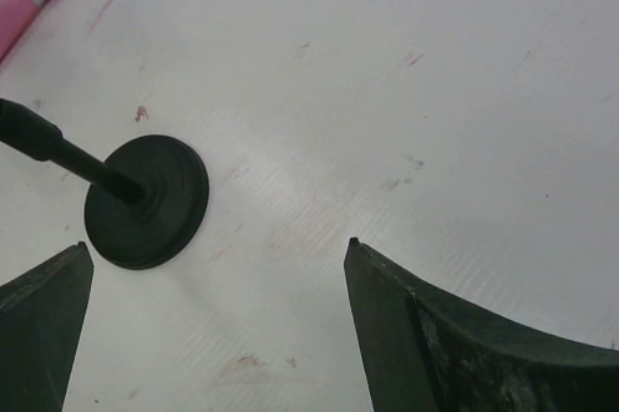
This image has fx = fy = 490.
the stand seen at [147, 201] distance (gripper tips) (cm) ... 23.2
